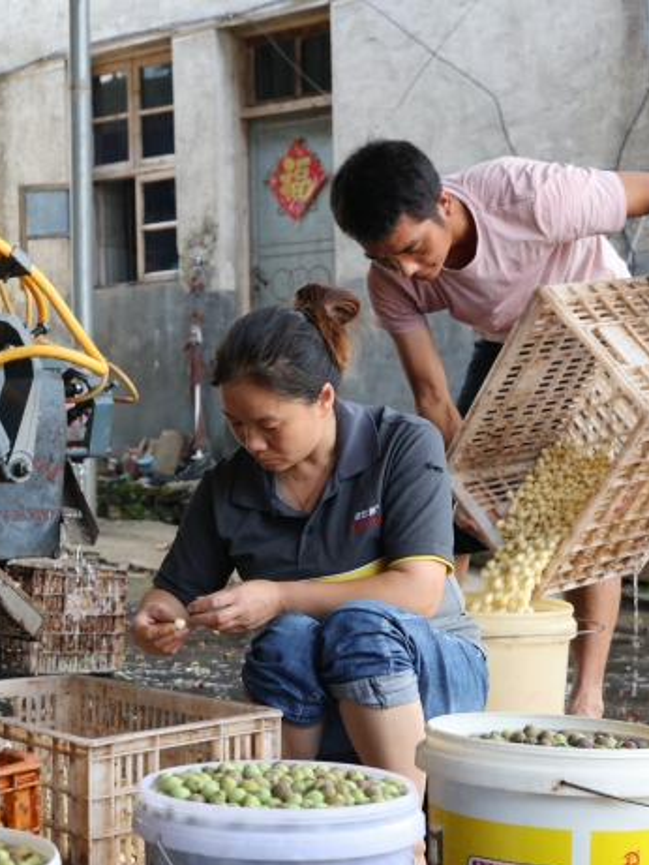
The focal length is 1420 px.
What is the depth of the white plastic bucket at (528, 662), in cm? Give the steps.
Edge pixels: (543, 597), (543, 713)
Real size ~ 29.0 cm
Size in pixels = 713 - 597 = 116 px
Depth = focal length * real size / size in pixels = 1420 * 29.0 / 116 = 355.0 cm
